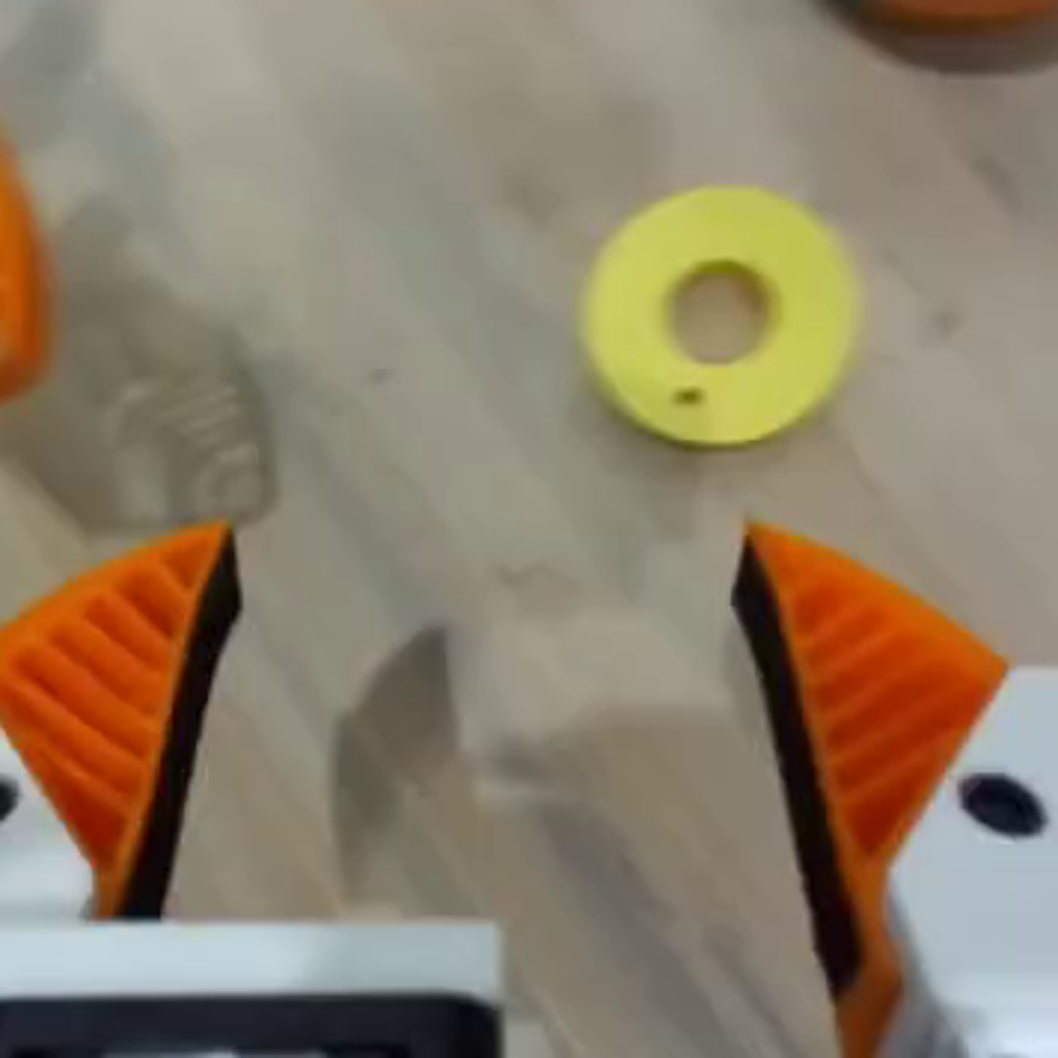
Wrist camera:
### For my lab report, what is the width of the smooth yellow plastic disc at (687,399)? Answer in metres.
Roughly 0.089 m

